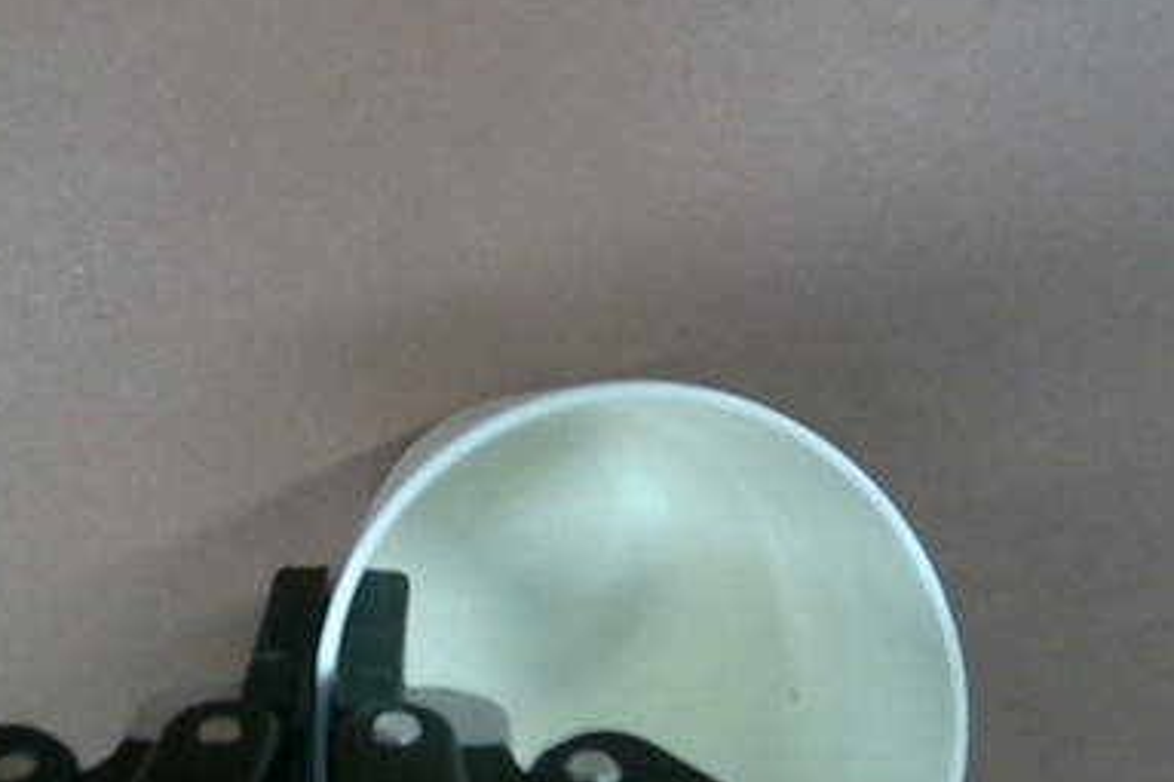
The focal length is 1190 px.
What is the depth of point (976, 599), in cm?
21.9
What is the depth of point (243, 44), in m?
0.22
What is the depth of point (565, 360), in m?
0.22
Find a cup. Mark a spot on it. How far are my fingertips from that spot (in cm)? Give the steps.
Where the fingertips would meet: pixel (336, 683), depth ~ 16.4 cm
Cup: pixel (651, 559), depth ~ 21.3 cm
Forward = object depth - fingertip depth = 21.3 - 16.4 = 4.9 cm
Right of the fingertips ~ 5.3 cm
Down from the fingertips ~ -0.4 cm
Total distance = sqrt(forward**2 + right**2 + down**2) = sqrt(4.9**2 + 5.3**2 + (-0.4)**2) = 7.2 cm
